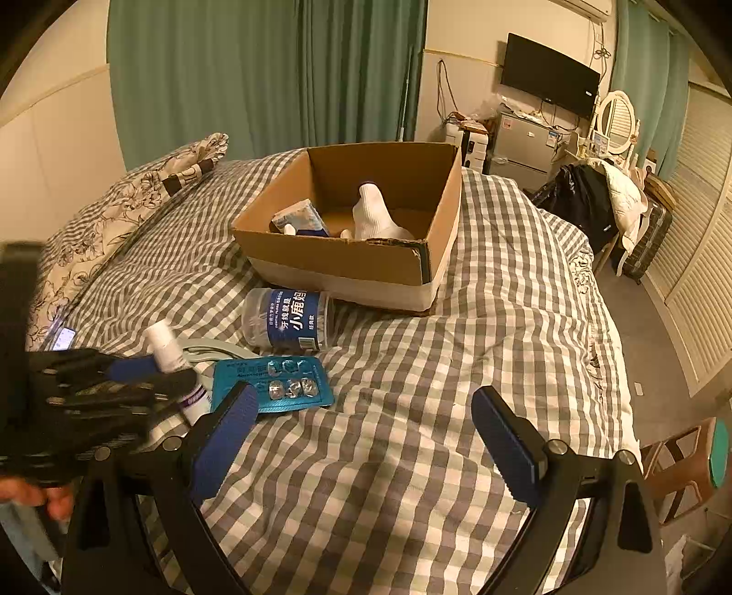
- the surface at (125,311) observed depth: 289 millimetres
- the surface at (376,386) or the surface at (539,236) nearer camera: The surface at (376,386)
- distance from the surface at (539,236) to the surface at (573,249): 224 millimetres
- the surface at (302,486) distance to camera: 135 millimetres
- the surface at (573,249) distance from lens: 436 millimetres
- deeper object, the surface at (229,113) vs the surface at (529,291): The surface at (229,113)
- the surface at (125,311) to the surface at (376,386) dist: 360 millimetres
